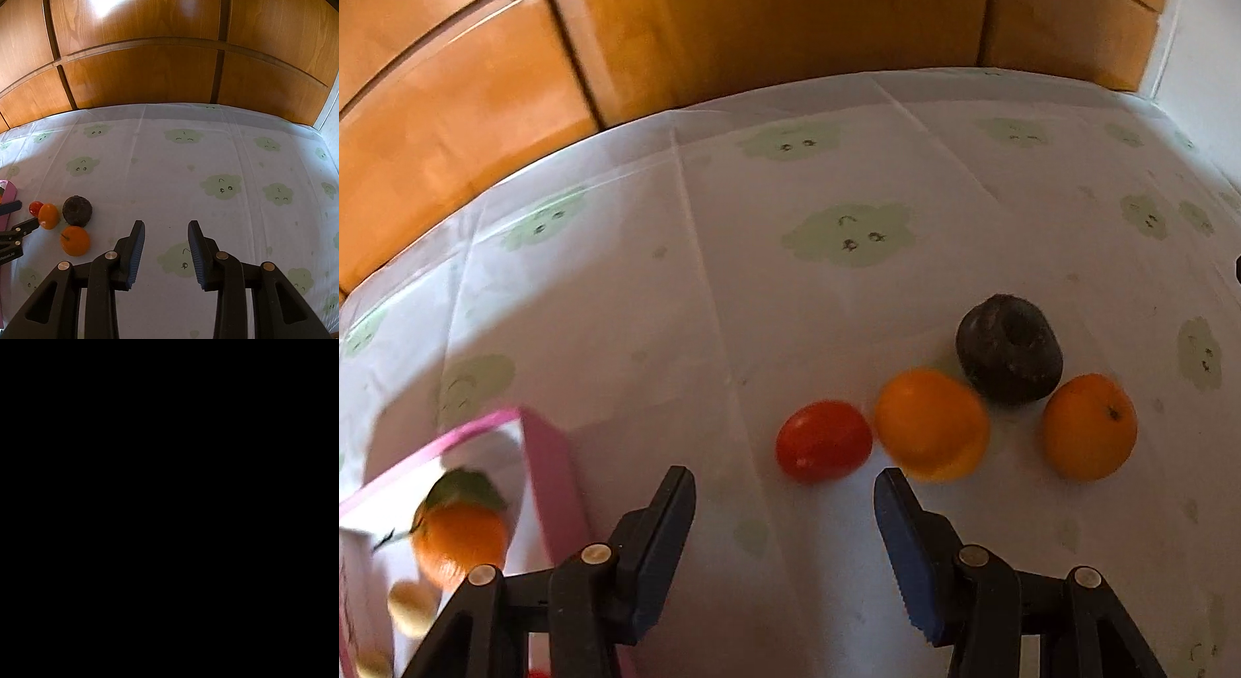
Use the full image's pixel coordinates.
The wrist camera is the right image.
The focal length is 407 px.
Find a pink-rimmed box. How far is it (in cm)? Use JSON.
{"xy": [548, 469], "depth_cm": 11.8}
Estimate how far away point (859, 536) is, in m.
0.13
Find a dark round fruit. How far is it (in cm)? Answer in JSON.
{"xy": [1009, 348], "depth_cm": 13.1}
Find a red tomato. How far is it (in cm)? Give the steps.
Location: (823, 441)
Edges: (779, 465), (866, 420)
Size in the image = sqrt((866 - 779)**2 + (465 - 420)**2) = 98 px
True size ~ 3.1 cm
Depth = focal length * true size / size in the image = 407 * 3.1 / 98 = 12.9 cm
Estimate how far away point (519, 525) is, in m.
0.13
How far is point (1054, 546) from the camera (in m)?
0.12
